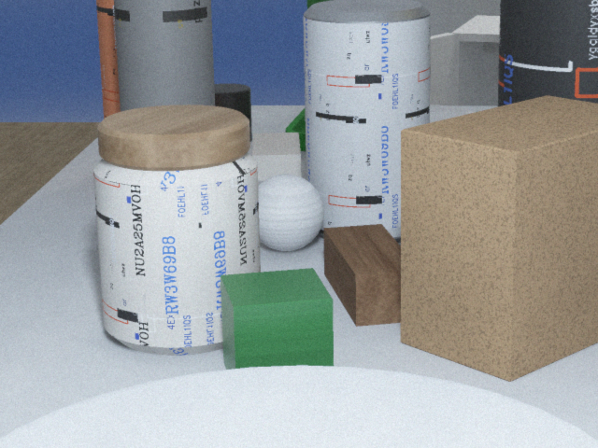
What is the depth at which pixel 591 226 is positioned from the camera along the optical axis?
534mm

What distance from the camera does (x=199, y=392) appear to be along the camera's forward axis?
468mm

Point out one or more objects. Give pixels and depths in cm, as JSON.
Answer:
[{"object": "jar", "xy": [174, 223], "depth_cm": 52.9}]

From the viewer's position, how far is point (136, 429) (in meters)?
0.45

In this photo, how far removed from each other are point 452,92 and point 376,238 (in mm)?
1432

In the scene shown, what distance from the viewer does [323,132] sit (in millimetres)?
680

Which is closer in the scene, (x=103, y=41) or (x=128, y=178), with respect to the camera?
(x=128, y=178)

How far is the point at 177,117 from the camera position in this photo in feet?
1.82

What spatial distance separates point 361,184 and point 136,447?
0.879 ft

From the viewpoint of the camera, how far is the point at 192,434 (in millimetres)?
453

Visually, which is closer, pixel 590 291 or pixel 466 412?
pixel 466 412

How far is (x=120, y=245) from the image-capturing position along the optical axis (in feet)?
1.77

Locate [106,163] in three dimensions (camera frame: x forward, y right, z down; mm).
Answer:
(544, -79, -25)

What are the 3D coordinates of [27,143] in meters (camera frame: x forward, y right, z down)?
(5.031, -1.036, -0.308)

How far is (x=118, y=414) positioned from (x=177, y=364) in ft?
0.30

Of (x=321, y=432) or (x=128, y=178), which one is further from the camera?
(x=128, y=178)

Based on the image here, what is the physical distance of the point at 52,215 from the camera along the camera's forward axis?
76.0cm

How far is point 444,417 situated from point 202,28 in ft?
1.08
